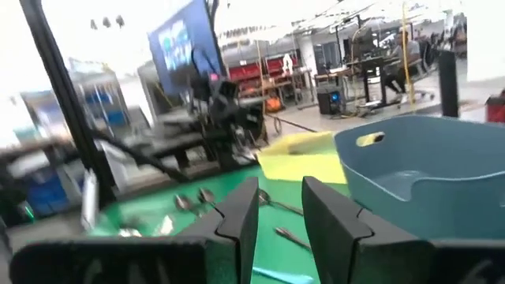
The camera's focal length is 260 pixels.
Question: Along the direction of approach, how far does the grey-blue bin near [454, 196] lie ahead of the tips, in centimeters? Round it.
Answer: 12 cm

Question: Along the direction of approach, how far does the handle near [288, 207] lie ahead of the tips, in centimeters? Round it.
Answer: 31 cm

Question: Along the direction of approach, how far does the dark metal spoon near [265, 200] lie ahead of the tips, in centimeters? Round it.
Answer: 35 cm

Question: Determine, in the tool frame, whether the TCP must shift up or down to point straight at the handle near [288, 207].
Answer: down

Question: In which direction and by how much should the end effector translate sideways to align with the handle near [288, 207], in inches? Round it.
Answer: 2 in right

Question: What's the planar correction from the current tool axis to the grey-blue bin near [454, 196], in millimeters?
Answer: 189 mm right; 83 mm down

